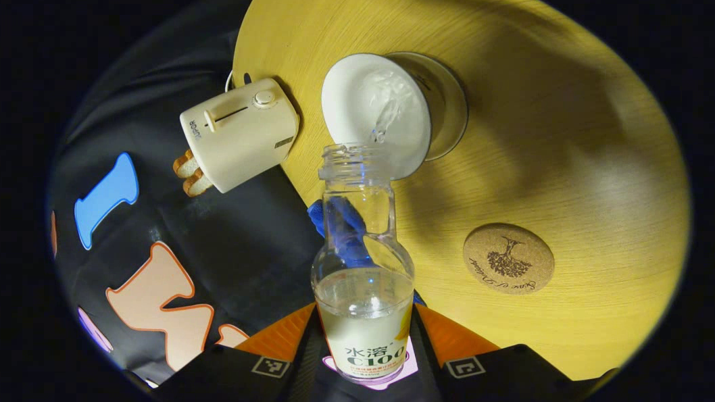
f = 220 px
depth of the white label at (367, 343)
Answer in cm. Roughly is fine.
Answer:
9
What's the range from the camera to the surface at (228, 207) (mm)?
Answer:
410
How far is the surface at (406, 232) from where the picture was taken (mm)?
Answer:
252
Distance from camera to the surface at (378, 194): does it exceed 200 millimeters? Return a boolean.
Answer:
False
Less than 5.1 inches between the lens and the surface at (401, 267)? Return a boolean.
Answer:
True
